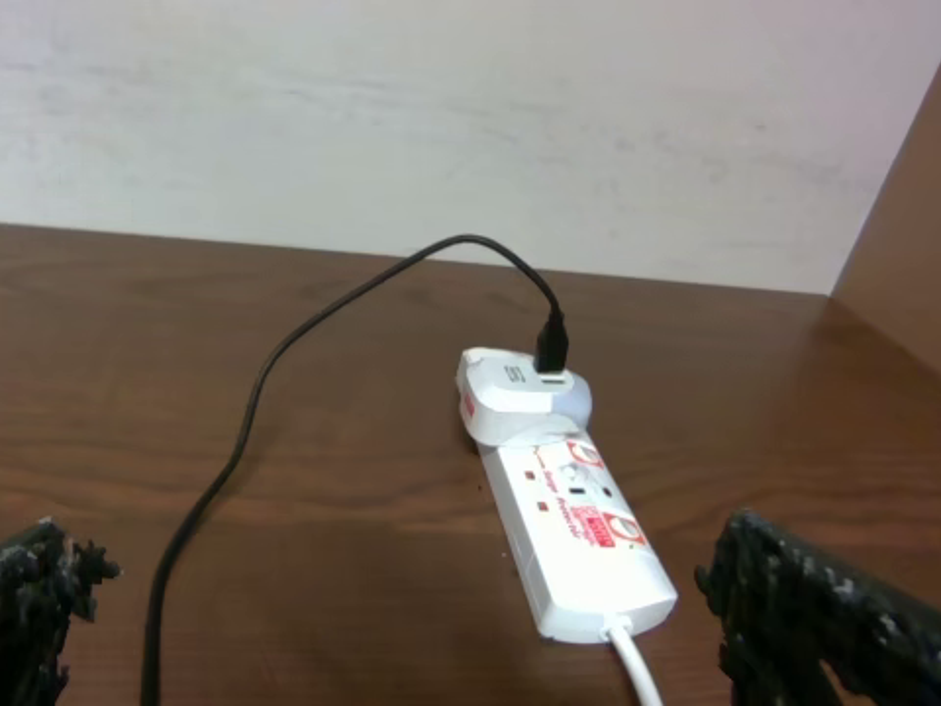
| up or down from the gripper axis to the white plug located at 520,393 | Down |
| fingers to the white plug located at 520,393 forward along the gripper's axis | 236 millimeters |
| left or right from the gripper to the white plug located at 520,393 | Right |
